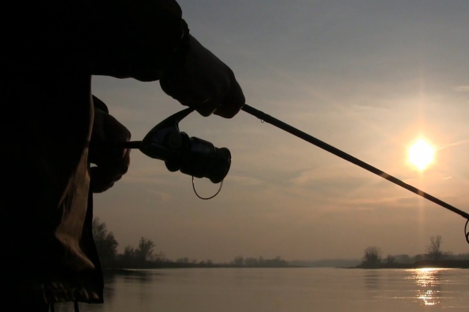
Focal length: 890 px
the fishing reel at pixel x=184, y=150 camera range - 114.3 cm
